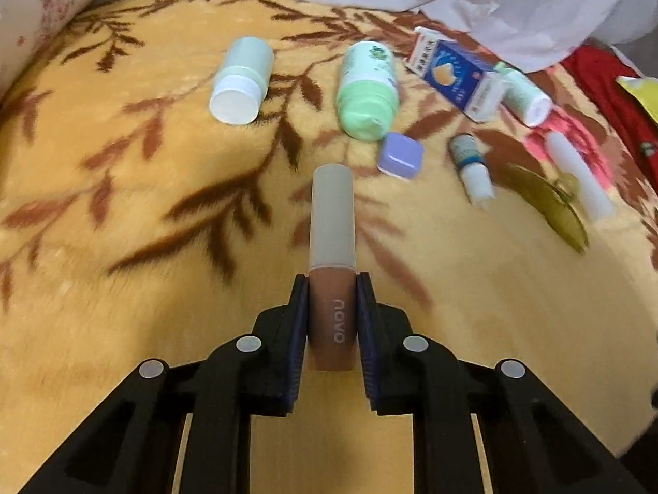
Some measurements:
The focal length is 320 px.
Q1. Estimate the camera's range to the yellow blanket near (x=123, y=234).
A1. 0.151 meters

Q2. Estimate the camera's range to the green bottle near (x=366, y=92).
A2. 0.219 meters

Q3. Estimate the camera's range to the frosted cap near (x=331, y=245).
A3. 0.117 meters

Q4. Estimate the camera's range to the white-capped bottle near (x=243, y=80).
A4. 0.202 meters

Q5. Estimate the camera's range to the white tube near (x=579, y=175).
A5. 0.254 meters

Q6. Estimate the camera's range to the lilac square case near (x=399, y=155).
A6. 0.222 meters

